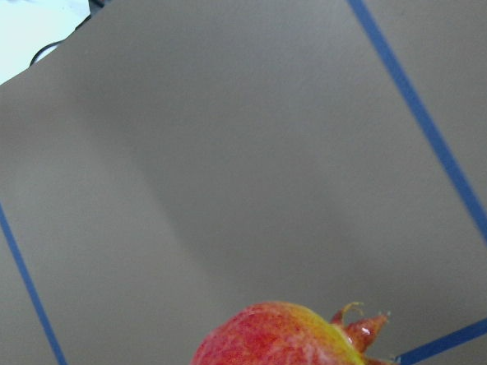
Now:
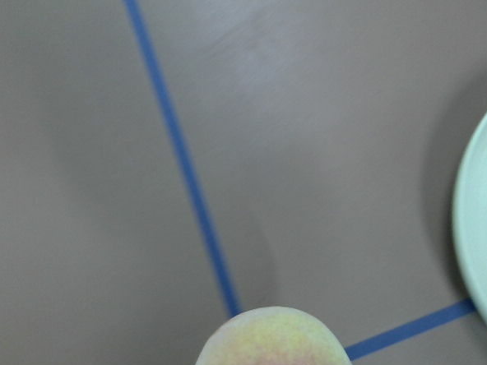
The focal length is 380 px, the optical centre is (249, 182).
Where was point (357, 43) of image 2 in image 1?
out of view
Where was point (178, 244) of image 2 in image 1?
[416, 171]
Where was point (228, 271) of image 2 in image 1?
[477, 190]
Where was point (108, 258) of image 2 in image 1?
[344, 194]
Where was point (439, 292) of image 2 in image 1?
out of view
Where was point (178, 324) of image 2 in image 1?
[430, 248]
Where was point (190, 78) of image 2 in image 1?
[401, 0]
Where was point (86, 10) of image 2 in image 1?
out of view
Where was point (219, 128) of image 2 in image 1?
[443, 45]
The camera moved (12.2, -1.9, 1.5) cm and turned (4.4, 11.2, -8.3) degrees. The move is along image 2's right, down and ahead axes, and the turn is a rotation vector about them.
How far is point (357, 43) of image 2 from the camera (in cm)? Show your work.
In image 1: out of view, so can't triangulate
Depth ≈ 29.5 cm
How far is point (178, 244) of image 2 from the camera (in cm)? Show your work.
In image 1: (416, 171)
Lens distortion: small
With the camera's turn undone = (416, 171) rotated by (-4.4, -11.2, 8.3) degrees = (332, 218)
Parallax in x = 332 - 178 = 154 px
Pixels from centre = 332 - 249 = 83 px
Depth = (focal length * move right - pixels from centre * move ahead) / parallax = (380 * 12.2 - 83 * 1.5) / 154 = (4636 - 124.5) / 154 = 4511.5 / 154 = 29.3 cm
